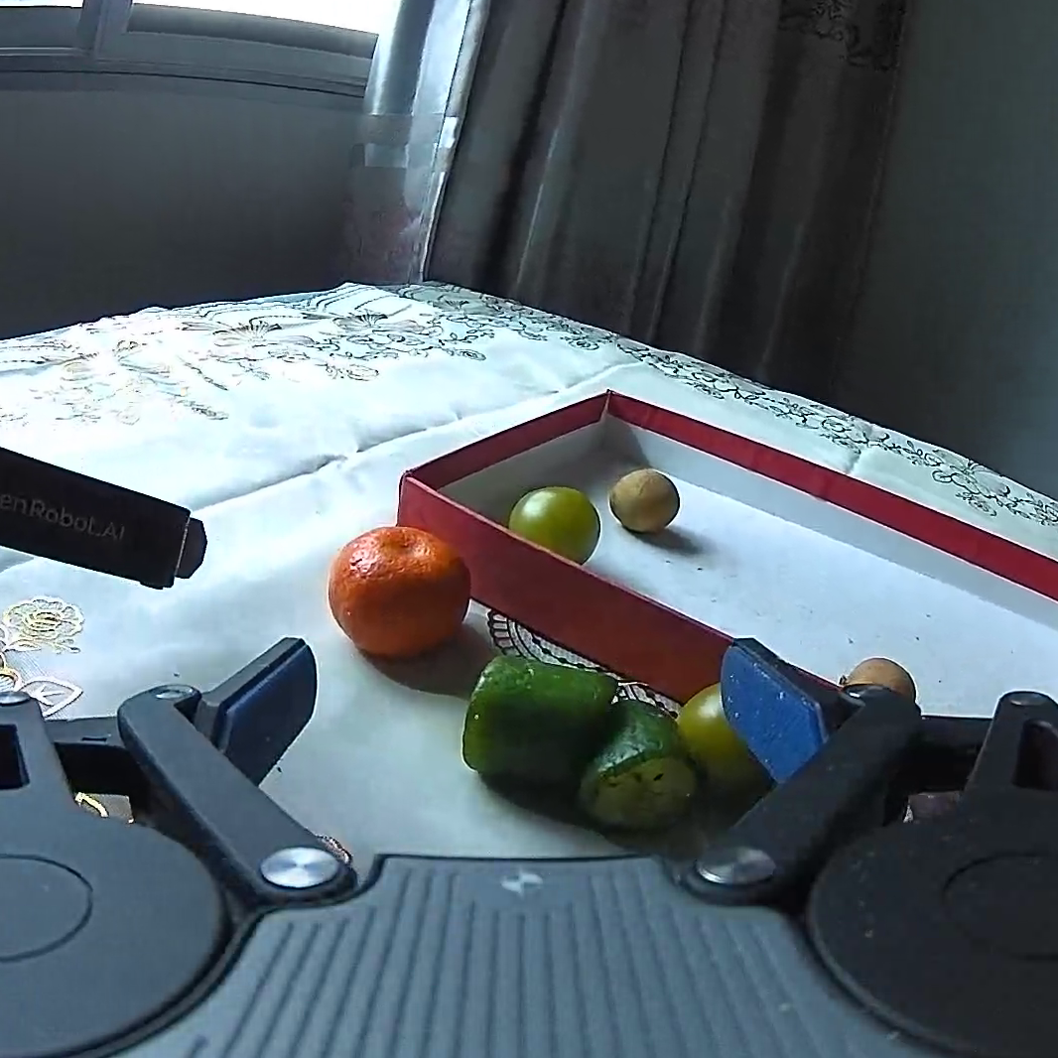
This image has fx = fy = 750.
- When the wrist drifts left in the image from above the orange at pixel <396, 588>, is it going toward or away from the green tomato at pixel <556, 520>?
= away from
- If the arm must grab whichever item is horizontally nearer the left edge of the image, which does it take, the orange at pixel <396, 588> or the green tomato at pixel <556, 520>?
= the orange
